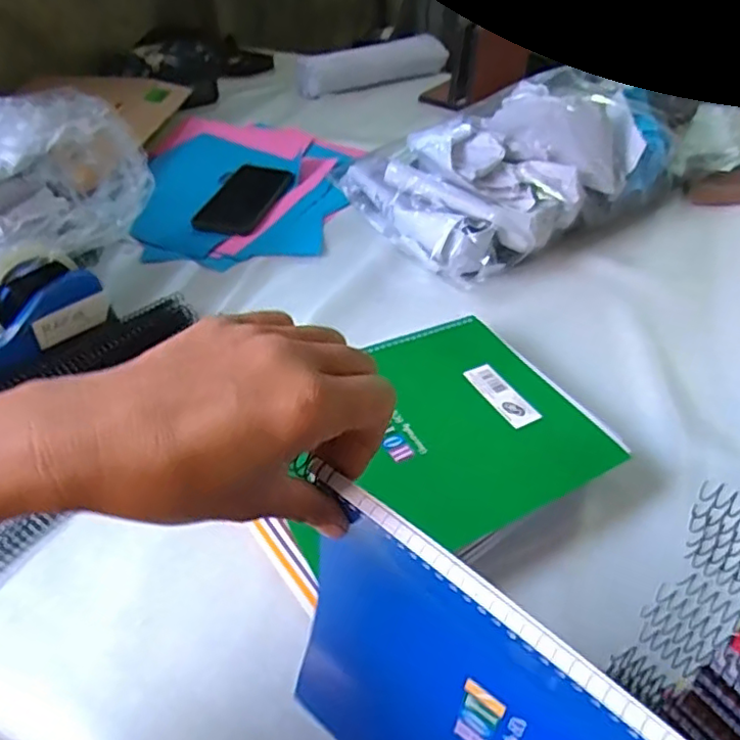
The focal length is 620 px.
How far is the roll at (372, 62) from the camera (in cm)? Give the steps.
Edge pixels: (296, 80), (449, 52)
True span across the view ≈ 29.0 cm
Apparent span = √((449 - 296)² + (80 - 52)²) = 156 px
Distance from the camera = focal length · true span / apparent span = 620 · 29.0 / 156 = 115.3 cm
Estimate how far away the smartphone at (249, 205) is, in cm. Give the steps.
Edge pixels: (192, 227), (293, 174)
True span across the view ≈ 15.1 cm
Apparent span = √((293 - 192)² + (227 - 174)²) = 114 px
Distance from the camera = focal length · true span / apparent span = 620 · 15.1 / 114 = 82.1 cm
